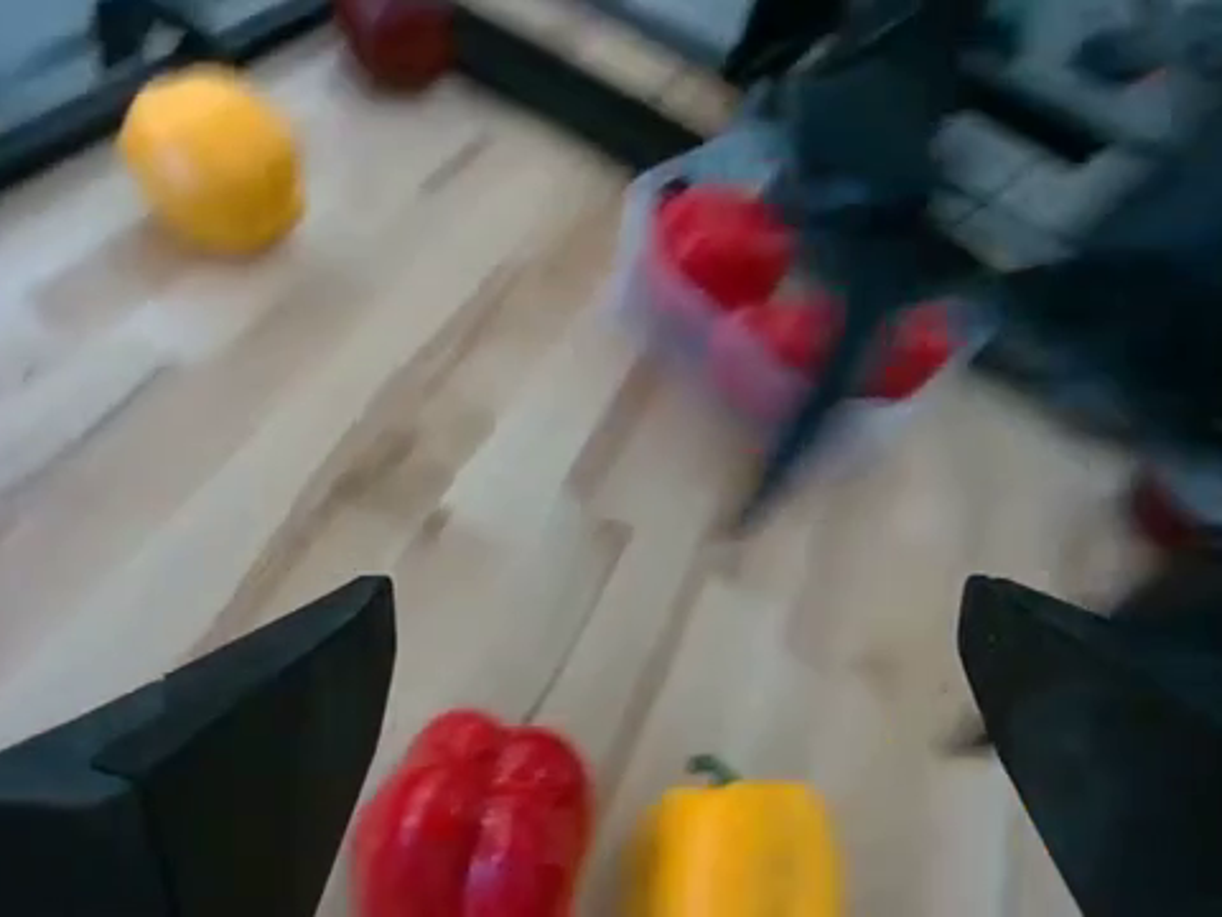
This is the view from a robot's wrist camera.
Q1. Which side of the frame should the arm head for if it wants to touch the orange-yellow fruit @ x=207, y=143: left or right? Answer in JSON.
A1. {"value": "left"}

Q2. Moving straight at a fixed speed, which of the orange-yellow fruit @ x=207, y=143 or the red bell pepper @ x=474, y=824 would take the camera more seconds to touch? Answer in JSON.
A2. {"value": "the orange-yellow fruit"}

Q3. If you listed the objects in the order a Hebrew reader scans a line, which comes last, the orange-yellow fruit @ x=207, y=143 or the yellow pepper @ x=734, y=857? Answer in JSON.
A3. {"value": "the orange-yellow fruit"}

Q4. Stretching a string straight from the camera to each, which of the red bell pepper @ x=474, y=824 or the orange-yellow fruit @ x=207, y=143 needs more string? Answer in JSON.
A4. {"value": "the orange-yellow fruit"}

